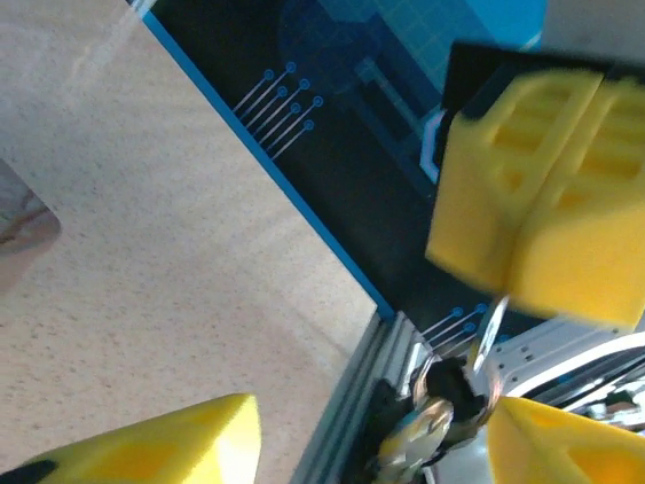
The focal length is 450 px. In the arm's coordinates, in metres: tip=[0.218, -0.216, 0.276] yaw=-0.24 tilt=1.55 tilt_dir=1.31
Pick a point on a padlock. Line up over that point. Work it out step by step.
Padlock: at (427, 429)
Spot straight below the gripper: (372, 418)
Offset right in the image ≈ 0.270 m
Offset up in the image ≈ 0.259 m, after correcting for the viewing angle (in raw pixels, the point is below the landing spot)
Image right, in the arm's axes = (cos(yaw), sin(yaw)) = (cos(-0.24), sin(-0.24)) = (0.971, -0.238)
Image up, in the arm's axes = (-sin(yaw), cos(yaw)) = (0.238, 0.971)
Move = offset right * image right + offset up * image up = 0.270 * (0.971, -0.238) + 0.259 * (0.238, 0.971) = (0.324, 0.187) m
Goal = tip + move = (0.218, -0.216) + (0.324, 0.187) = (0.542, -0.029) m
Length of the move = sqrt(0.324^2 + 0.187^2) = 0.374 m
Lined up before moving (within 0.02 m)? 0.374 >= 0.02, so no
